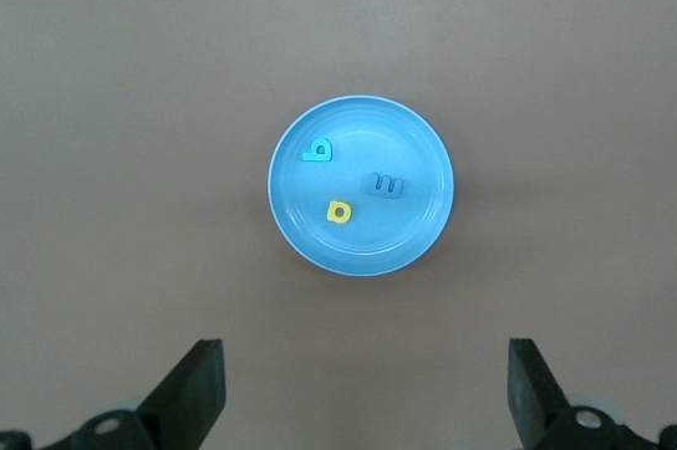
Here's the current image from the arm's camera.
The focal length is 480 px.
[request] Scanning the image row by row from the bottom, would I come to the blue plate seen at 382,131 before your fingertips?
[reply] No.
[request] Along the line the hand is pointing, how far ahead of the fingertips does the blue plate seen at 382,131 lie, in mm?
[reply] 367 mm.
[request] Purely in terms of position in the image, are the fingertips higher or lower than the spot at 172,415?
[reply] Higher.
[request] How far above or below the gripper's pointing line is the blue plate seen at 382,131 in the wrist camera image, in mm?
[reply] 69 mm up.
